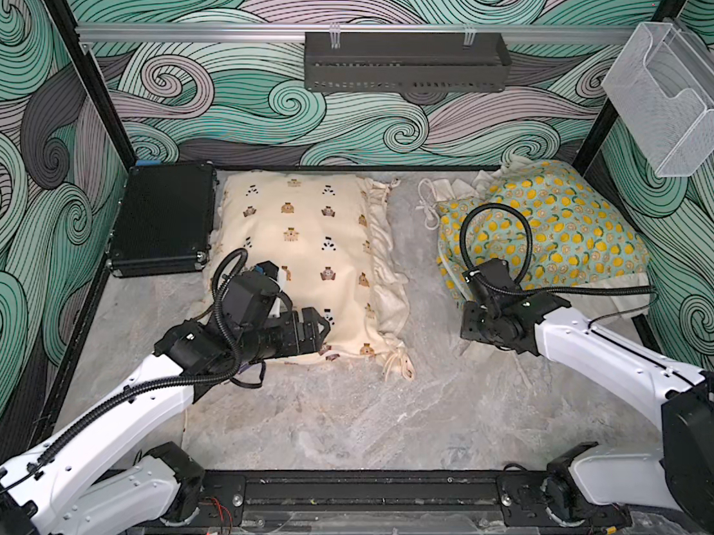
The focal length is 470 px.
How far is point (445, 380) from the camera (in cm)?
88.3
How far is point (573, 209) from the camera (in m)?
1.007
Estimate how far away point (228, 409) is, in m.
0.849
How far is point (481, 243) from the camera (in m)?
1.055
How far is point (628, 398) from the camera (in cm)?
50.2
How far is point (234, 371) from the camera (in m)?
0.547
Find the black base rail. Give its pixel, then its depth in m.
(472, 503), 0.757 m
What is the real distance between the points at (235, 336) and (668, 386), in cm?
47.1
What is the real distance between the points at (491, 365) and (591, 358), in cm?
38.7
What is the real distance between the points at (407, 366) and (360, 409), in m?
0.120
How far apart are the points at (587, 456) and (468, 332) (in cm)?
23.7
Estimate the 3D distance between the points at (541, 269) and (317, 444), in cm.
55.4
